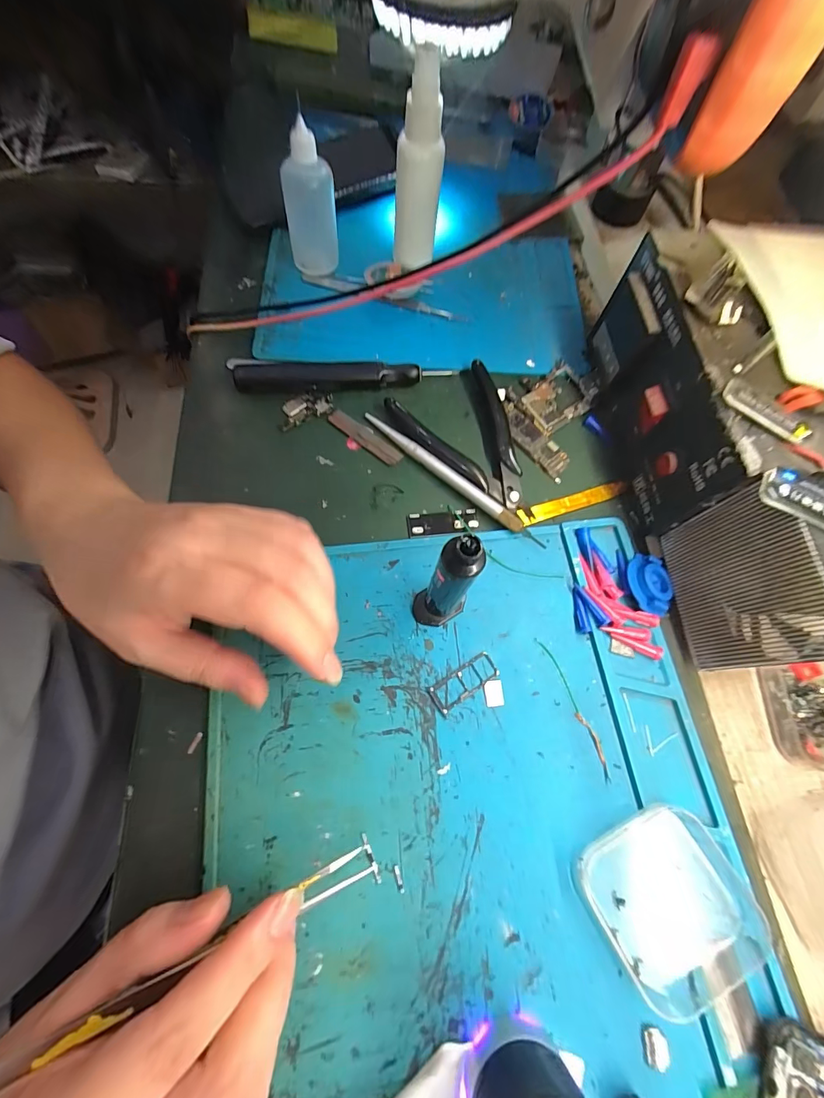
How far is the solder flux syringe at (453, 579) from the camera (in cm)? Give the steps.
Edges: (476, 536), (425, 625)
Actual span ≈ 4.8 cm
Span in pixels = sqrt((476 - 425)^2 + (625 - 536)^2) = 103 px
Focal length ≈ 410 px
Distance = focal length * actual span / span in pixels = 410 * 4.8 / 103 = 19.1 cm
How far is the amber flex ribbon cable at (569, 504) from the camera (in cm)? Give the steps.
Edges: (519, 519), (621, 489)
Actual span ≈ 6.9 cm
Span in pixels = sqrt((621 - 519)^2 + (519 - 489)^2) = 106 px
Distance = focal length * actual span / span in pixels = 410 * 6.9 / 106 = 26.7 cm
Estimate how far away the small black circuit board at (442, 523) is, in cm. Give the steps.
Edges: (406, 526), (478, 518)
Actual span ≈ 4.5 cm
Span in pixels = sqrt((478 - 406)^2 + (526 - 518)^2) = 72 px
Distance = focal length * actual span / span in pixels = 410 * 4.5 / 72 = 25.6 cm
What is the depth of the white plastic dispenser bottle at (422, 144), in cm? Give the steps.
Edges: (424, 44), (416, 268)
Actual span ≈ 15.0 cm
Span in pixels = sqrt((424 - 416)^2 + (268 - 44)^2) = 224 px
Distance = focal length * actual span / span in pixels = 410 * 15.0 / 224 = 27.5 cm
